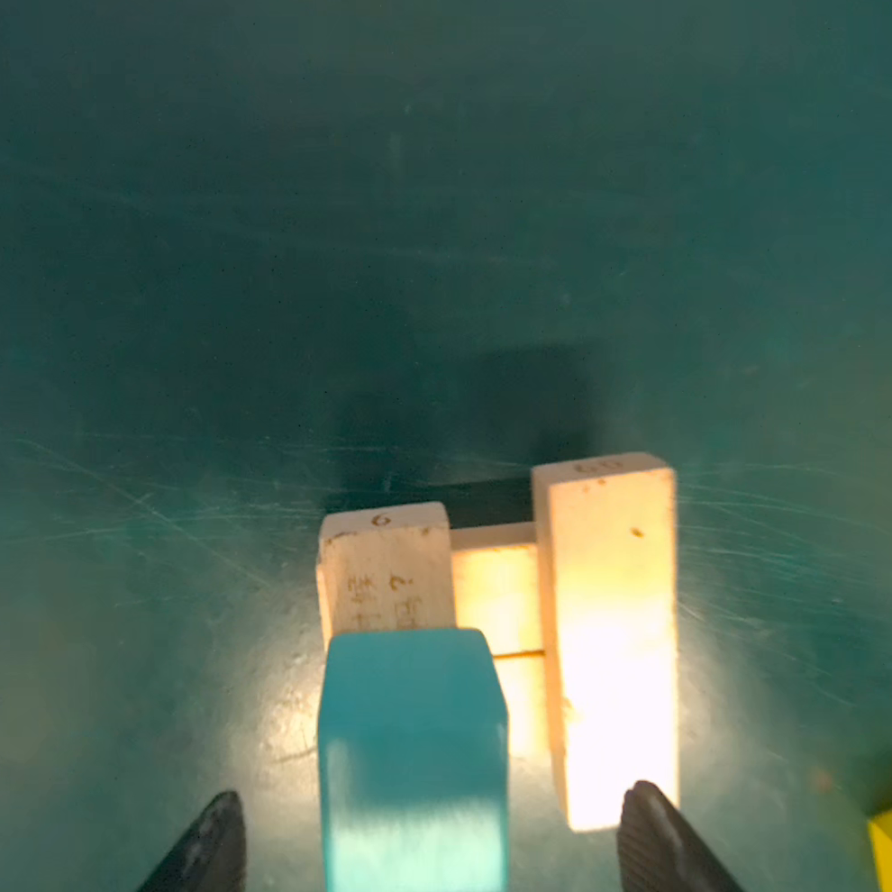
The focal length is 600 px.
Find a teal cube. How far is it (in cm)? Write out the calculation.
Pixel: (412, 762)
Opposite edges: (319, 772), (507, 765)
Size in pixels = sqrt((507 - 319)^2 + (772 - 765)^2) = 188 px
Real size ≈ 2.9 cm
Distance from the camera = focal length * real size / size in pixels = 600 * 2.9 / 188 = 9.3 cm
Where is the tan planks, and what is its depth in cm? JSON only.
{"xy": [607, 621], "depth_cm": 11.9}
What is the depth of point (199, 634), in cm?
14.3
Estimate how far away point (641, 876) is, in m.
0.081
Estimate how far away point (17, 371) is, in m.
0.127
